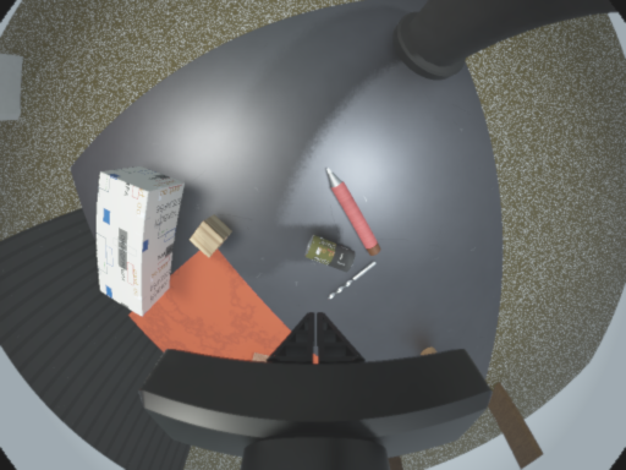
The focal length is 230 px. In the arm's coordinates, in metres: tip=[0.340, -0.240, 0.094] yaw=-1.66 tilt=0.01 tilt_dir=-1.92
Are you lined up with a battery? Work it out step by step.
Battery: at (330, 253)
Spot straight below the gripper: (314, 247)
Error right in the picture ~ 0.017 m
Error up in the picture ~ -0.007 m
Picture right, in the arm's axes = (cos(yaw), sin(yaw)) = (cos(-1.66), sin(-1.66)) = (-0.089, -0.996)
Picture up, in the arm's axes = (-sin(yaw), cos(yaw)) = (0.996, -0.089)
Move = error right * picture right + error up * picture up = 0.017 * (-0.089, -0.996) + (-0.007) * (0.996, -0.089) = (-0.008, -0.016) m
Target = tip + move = (0.340, -0.240) + (-0.008, -0.016) = (0.332, -0.256) m
Distance to move = sqrt((-0.008)**2 + (-0.016)**2) = 0.018 m
Lined up (within 0.02 m)? 0.018 < 0.02, so yes
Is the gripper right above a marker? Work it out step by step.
Marker: at (353, 214)
Spot straight below the gripper: (314, 247)
Error right in the picture ~ 0.041 m
Error up in the picture ~ 0.033 m
Picture right, in the arm's axes = (cos(yaw), sin(yaw)) = (cos(-1.66), sin(-1.66)) = (-0.089, -0.996)
Picture up, in the arm's axes = (-sin(yaw), cos(yaw)) = (0.996, -0.089)
Move = error right * picture right + error up * picture up = 0.041 * (-0.089, -0.996) + 0.033 * (0.996, -0.089) = (0.029, -0.044) m
Target = tip + move = (0.340, -0.240) + (0.029, -0.044) = (0.369, -0.284) m
Distance to move = sqrt(0.029**2 + (-0.044)**2) = 0.053 m
Lined up (within 0.02 m)? 0.053 >= 0.02, so no
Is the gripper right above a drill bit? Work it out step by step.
Drill bit: at (353, 278)
Spot straight below the gripper: (314, 247)
Error right in the picture ~ 0.046 m
Error up in the picture ~ -0.048 m
Picture right, in the arm's axes = (cos(yaw), sin(yaw)) = (cos(-1.66), sin(-1.66)) = (-0.089, -0.996)
Picture up, in the arm's axes = (-sin(yaw), cos(yaw)) = (0.996, -0.089)
Move = error right * picture right + error up * picture up = 0.046 * (-0.089, -0.996) + (-0.048) * (0.996, -0.089) = (-0.052, -0.042) m
Target = tip + move = (0.340, -0.240) + (-0.052, -0.042) = (0.288, -0.282) m
Distance to move = sqrt((-0.052)**2 + (-0.042)**2) = 0.067 m
Lined up (within 0.02 m)? 0.067 >= 0.02, so no
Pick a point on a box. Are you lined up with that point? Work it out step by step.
Box: at (136, 234)
Spot straight below the gripper: (314, 247)
Error right in the picture ~ -0.179 m
Error up in the picture ~ 0.032 m
Picture right, in the arm's axes = (cos(yaw), sin(yaw)) = (cos(-1.66), sin(-1.66)) = (-0.089, -0.996)
Picture up, in the arm's axes = (-sin(yaw), cos(yaw)) = (0.996, -0.089)
Move = error right * picture right + error up * picture up = -0.179 * (-0.089, -0.996) + 0.032 * (0.996, -0.089) = (0.048, 0.175) m
Target = tip + move = (0.340, -0.240) + (0.048, 0.175) = (0.388, -0.065) m
Distance to move = sqrt(0.048**2 + 0.175**2) = 0.181 m
Lined up (within 0.02 m)? 0.181 >= 0.02, so no
